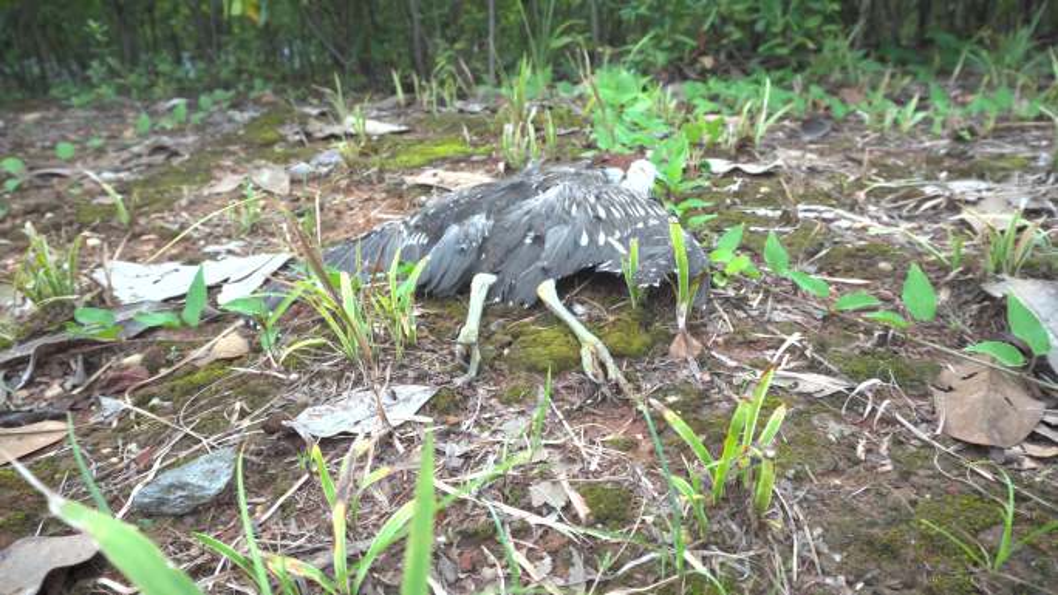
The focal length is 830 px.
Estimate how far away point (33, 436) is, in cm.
63.9
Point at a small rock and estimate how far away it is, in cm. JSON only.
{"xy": [187, 486], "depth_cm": 56.8}
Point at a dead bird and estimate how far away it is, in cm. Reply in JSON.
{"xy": [531, 246], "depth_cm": 72.6}
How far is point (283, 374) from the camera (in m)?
0.676
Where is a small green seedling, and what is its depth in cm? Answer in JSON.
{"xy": [738, 448], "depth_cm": 52.5}
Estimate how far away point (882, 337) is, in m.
0.667
